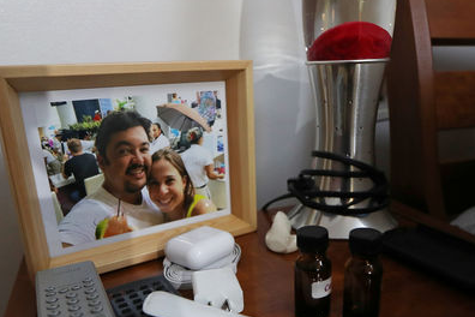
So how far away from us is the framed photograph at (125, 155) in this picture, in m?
I'd estimate 0.470 meters.
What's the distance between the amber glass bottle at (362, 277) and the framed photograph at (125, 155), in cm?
That's roughly 25.8 centimeters.
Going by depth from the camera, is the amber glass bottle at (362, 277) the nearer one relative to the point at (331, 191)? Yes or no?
Yes
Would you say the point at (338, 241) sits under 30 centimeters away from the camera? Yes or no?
No
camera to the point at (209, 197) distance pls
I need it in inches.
21.0 inches.
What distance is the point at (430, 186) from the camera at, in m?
0.611 meters from the camera.
